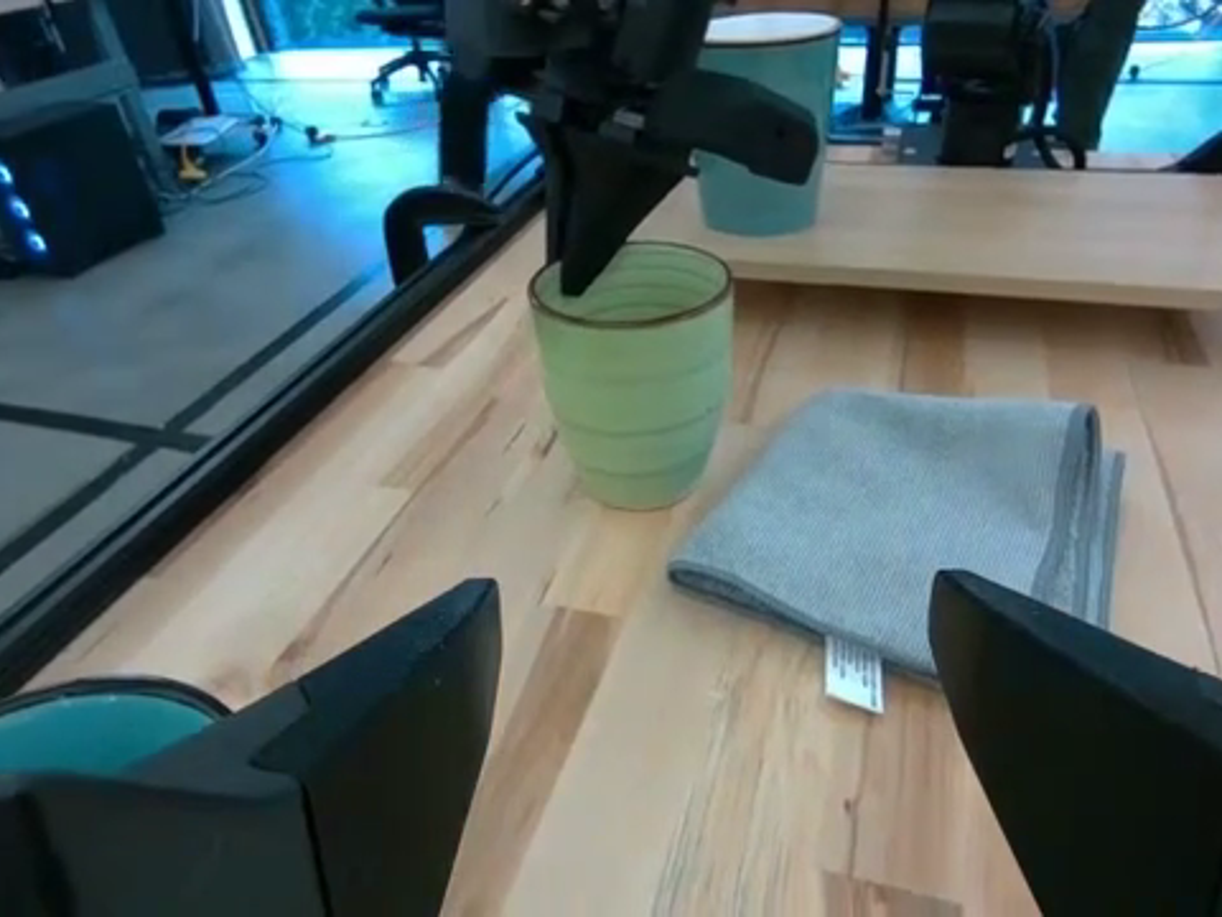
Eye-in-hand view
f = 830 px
Operator: Length of the light green mug near (632, 378) (longest side), in centimetres?
Robot: 12.1 cm
Operator: How wide is the light green mug near (632, 378), so I know how far to open the claw, in centimetres?
Robot: 8.1 cm
Operator: How far is the teal-blue mug near (29, 724) from the light green mug near (632, 378), in centimetres?
Robot: 21.8 cm
